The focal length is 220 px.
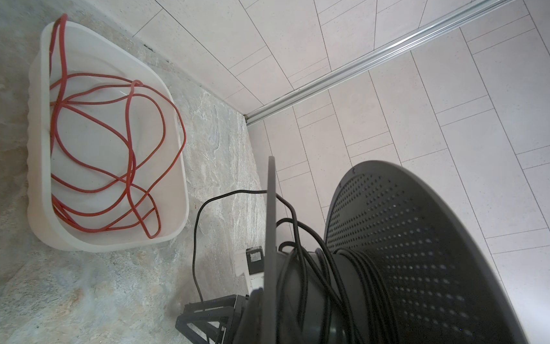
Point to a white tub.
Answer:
[106,243]

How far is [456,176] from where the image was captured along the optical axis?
0.63 m

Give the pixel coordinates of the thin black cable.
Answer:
(317, 272)

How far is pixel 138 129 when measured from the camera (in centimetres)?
34.0

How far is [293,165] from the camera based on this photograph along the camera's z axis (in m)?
0.79

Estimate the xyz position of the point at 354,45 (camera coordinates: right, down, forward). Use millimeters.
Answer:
(228, -341, 647)

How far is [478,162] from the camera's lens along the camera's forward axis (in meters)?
0.62

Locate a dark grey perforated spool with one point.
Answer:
(417, 254)

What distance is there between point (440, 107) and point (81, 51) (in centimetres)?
82.0

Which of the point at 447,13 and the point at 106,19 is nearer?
the point at 106,19

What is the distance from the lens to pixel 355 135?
72.6cm

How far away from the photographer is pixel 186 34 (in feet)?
1.50

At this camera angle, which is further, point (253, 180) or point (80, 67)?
point (253, 180)

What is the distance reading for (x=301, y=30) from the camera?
54.2 centimetres

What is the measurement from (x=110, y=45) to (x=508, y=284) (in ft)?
3.16

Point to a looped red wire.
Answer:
[128, 157]

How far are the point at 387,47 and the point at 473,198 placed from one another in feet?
1.55

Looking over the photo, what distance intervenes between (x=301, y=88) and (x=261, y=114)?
0.554 ft

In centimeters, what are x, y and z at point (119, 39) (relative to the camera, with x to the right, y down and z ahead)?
(-27.2, -21.7, 36.8)

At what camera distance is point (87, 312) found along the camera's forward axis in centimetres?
21.9

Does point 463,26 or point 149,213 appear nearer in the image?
point 149,213
